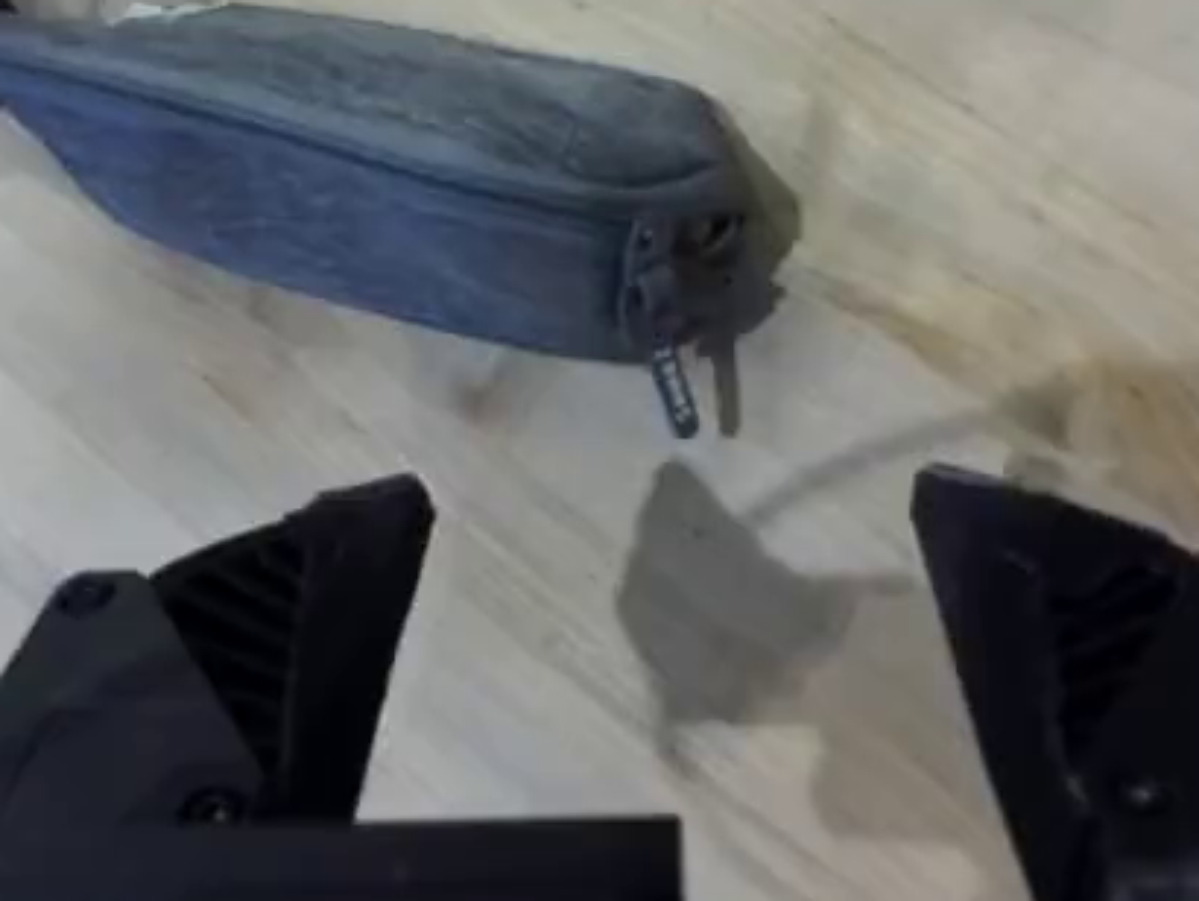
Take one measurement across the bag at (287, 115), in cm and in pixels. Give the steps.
Actual size ≈ 20.0 cm
Endpoints: (1, 12), (738, 279)
Size in pixels = √((738 - 1)² + (279 - 12)²) = 784 px
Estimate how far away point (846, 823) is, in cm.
29.6
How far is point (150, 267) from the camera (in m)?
0.37
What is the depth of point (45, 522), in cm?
38.6
